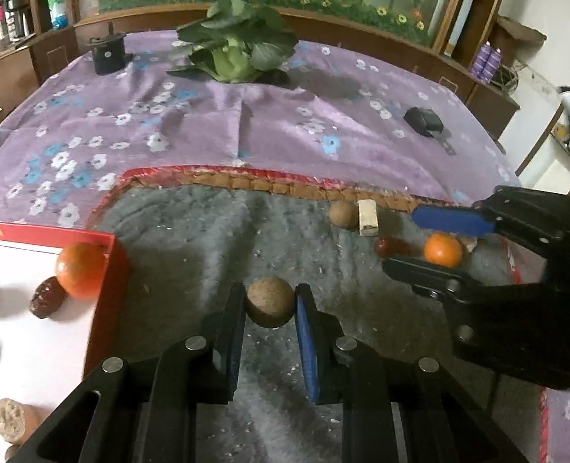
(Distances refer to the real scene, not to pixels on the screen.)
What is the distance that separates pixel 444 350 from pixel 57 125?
459mm

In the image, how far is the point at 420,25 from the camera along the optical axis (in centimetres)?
93.7

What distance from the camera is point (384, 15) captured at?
36.62 inches

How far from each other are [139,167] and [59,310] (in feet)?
0.460

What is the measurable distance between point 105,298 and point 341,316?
0.455ft

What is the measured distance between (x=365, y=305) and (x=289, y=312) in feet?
0.276

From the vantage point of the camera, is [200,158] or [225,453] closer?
[225,453]

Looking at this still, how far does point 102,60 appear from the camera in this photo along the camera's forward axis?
0.990 feet

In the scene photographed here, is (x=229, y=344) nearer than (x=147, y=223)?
Yes

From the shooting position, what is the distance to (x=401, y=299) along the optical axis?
180 millimetres

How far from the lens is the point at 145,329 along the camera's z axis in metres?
0.135

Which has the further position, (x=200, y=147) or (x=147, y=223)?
(x=200, y=147)

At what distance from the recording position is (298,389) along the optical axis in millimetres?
134

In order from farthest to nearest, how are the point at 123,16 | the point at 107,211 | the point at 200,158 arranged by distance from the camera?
the point at 123,16, the point at 200,158, the point at 107,211

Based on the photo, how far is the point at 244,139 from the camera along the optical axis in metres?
0.254

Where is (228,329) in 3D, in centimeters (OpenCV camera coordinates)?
(-1.8, 3.3, 8.6)

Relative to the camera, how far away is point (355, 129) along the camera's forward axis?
28.0 cm

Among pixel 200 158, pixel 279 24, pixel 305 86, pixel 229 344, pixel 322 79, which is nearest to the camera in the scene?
pixel 229 344

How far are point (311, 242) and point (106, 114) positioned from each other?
28.0 centimetres

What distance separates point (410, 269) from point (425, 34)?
1.447 m

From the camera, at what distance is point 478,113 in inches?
43.52

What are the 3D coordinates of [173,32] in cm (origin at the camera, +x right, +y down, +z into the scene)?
(-24.1, -44.3, 45.2)

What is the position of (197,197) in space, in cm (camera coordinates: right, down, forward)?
(-6.4, -2.5, 19.3)
